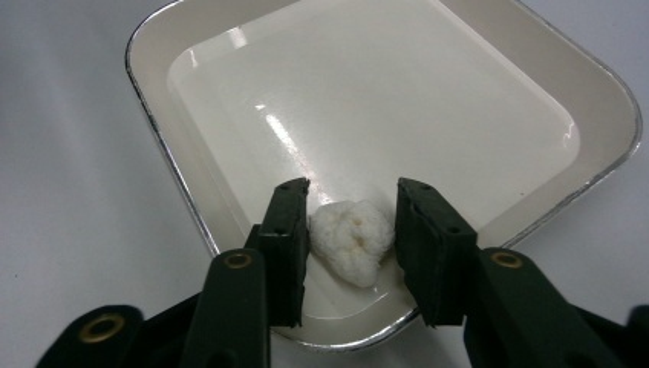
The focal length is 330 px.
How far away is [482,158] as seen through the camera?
0.12m

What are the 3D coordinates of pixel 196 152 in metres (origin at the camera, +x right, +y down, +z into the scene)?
(-0.048, -0.012, 0.126)

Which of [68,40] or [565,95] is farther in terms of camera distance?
[68,40]

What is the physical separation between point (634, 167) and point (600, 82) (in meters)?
0.04

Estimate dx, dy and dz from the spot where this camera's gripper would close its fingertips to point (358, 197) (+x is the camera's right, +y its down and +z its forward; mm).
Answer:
(4, -4, 5)

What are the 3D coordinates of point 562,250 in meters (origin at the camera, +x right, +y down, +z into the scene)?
(0.081, 0.022, 0.111)

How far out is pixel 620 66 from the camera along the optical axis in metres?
0.15

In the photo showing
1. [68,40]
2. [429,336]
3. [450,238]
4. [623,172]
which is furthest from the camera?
[68,40]

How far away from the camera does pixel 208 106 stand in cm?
13.7

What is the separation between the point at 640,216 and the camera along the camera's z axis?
0.381ft

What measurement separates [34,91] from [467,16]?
0.643 feet

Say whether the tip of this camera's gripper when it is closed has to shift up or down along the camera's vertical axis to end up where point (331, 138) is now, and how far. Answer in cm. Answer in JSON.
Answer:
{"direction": "up", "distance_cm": 2.6}

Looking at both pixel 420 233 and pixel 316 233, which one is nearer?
pixel 420 233

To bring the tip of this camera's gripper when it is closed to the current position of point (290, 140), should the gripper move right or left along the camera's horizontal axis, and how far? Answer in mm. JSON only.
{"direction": "left", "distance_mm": 22}

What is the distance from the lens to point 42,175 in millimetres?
125

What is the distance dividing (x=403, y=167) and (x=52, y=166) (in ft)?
0.44

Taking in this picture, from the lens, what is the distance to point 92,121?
13.6 cm

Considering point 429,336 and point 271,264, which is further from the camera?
point 429,336

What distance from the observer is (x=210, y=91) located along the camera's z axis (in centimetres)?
14.1

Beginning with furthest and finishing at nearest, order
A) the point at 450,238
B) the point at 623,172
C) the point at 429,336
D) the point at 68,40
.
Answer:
the point at 68,40
the point at 623,172
the point at 429,336
the point at 450,238

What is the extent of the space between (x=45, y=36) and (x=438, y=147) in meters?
0.19

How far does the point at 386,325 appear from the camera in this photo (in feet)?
0.28

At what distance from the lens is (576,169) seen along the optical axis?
11.5 centimetres

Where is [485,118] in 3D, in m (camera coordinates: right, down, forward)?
(0.065, -0.026, 0.132)

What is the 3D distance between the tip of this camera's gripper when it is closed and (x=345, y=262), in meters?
0.02

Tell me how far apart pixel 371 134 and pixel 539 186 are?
0.06 metres

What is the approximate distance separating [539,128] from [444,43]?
5.5cm
